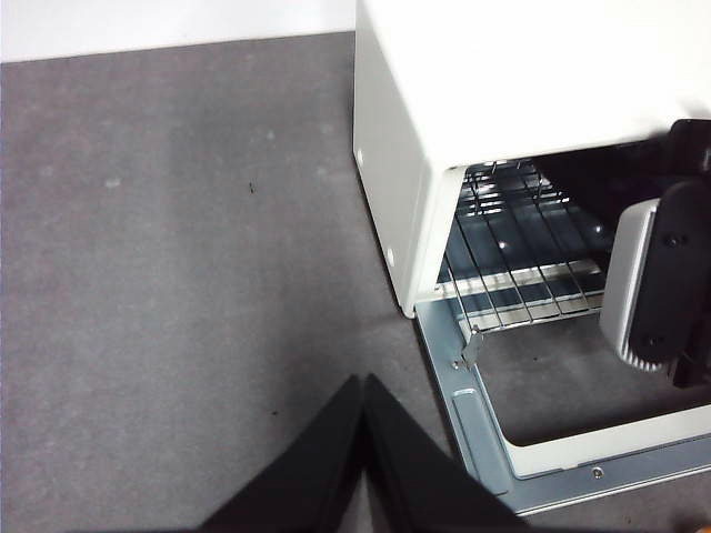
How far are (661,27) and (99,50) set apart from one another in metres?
0.657

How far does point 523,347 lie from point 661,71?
232 mm

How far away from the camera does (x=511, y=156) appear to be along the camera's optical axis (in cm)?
28.1

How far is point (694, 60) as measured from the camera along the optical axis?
32.7cm

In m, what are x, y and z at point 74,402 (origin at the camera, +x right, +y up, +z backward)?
(-0.228, -0.107, -0.401)

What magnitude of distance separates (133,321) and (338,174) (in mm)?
255

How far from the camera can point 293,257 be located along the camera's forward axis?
0.489 m

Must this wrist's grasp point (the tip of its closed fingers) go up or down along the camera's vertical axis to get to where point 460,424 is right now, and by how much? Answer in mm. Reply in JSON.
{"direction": "down", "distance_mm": 81}

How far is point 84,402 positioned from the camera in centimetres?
40.1

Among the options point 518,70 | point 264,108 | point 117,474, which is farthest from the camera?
point 264,108

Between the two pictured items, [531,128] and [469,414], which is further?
[469,414]

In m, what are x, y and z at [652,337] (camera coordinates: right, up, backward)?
(0.126, -0.031, -0.222)

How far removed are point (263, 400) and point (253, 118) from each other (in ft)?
1.158

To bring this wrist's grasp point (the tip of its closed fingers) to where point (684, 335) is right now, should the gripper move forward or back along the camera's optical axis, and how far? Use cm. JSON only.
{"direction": "forward", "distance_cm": 9.5}

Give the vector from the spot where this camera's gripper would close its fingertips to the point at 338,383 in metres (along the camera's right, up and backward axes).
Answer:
(-0.022, -0.067, -0.292)

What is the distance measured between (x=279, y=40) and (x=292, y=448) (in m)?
0.717

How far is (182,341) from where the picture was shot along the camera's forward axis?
17.08 inches

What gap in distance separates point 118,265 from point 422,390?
11.98 inches

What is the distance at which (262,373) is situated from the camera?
41.9 cm

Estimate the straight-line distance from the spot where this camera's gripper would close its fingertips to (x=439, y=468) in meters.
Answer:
0.047

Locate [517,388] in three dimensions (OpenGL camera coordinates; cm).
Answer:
(12.6, -10.0, -41.6)

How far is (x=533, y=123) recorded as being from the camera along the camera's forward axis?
289mm

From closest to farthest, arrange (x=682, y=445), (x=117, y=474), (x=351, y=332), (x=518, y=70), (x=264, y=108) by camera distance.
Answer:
(x=518, y=70)
(x=682, y=445)
(x=117, y=474)
(x=351, y=332)
(x=264, y=108)

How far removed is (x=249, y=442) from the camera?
1.266 feet

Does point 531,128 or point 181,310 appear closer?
point 531,128

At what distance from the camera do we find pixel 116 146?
0.573 meters
